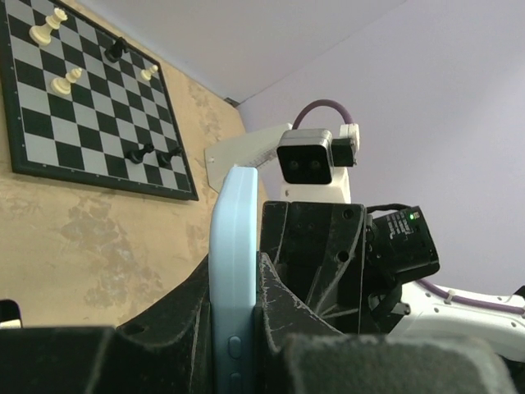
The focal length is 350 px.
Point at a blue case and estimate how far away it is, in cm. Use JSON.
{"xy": [234, 217], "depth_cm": 9.7}
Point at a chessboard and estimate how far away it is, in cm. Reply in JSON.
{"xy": [79, 131], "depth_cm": 46.6}
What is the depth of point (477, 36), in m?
0.818
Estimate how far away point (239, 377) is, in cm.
9.2
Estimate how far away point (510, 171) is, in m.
0.746
